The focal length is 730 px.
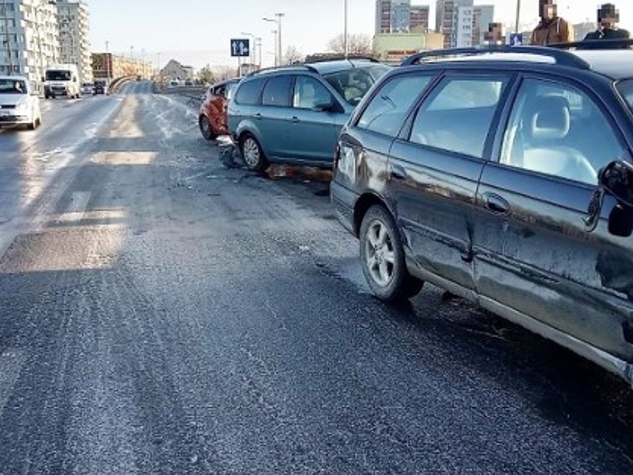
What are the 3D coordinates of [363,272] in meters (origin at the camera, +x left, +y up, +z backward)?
(-0.38, -0.29, -6.02)

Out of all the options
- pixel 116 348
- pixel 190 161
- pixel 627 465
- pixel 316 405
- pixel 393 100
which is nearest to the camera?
pixel 627 465

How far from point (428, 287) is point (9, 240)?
4.63m

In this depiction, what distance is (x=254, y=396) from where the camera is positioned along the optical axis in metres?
3.84

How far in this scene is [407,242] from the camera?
5.17 meters

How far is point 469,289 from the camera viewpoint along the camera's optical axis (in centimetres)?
448

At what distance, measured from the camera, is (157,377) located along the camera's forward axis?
4.10 meters

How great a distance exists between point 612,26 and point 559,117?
238 inches

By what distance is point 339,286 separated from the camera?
6.07 metres

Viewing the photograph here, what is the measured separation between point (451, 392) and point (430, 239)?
49.1 inches

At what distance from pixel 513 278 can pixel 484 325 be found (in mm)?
1118

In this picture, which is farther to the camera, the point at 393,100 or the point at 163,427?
the point at 393,100

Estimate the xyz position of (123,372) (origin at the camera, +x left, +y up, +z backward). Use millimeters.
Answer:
(1114, -780, -4162)

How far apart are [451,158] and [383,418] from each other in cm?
182

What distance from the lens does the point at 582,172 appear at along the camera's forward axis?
145 inches

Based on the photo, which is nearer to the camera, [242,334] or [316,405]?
[316,405]

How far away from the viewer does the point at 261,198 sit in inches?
426

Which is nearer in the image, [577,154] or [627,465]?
[627,465]

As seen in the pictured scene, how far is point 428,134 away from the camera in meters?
5.06

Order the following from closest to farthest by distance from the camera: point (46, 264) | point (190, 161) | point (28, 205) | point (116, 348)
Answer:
point (116, 348), point (46, 264), point (28, 205), point (190, 161)

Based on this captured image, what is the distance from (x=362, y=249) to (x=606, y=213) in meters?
2.72

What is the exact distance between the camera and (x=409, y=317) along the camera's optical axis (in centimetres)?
523

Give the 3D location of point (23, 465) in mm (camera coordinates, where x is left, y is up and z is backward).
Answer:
(1285, -997, -3120)
